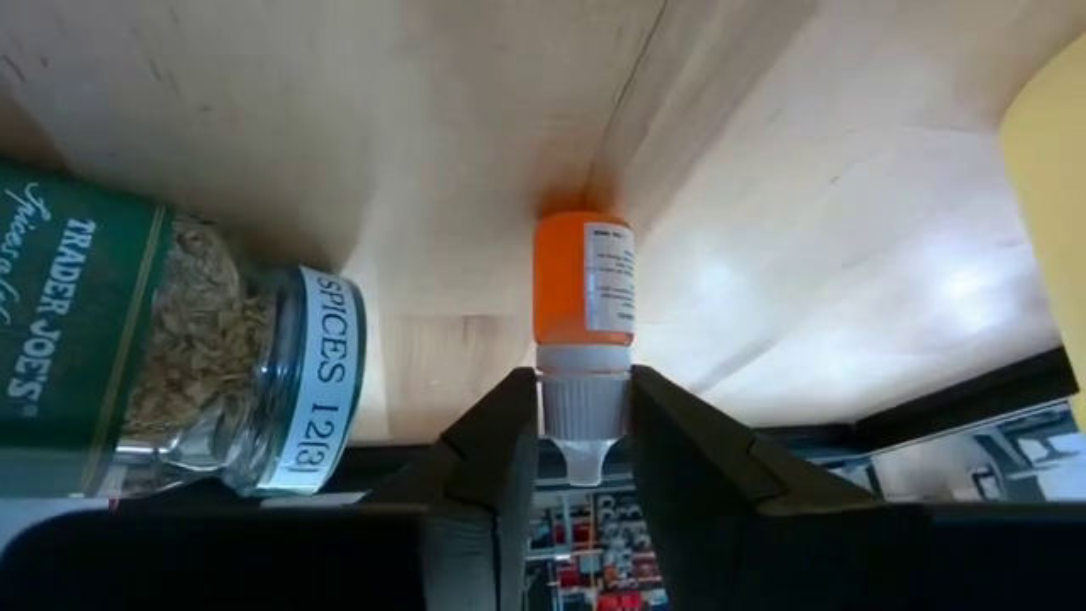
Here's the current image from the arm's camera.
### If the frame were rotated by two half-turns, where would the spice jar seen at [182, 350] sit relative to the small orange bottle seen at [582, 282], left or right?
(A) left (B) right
A

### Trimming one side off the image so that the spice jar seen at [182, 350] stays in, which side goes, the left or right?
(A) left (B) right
B

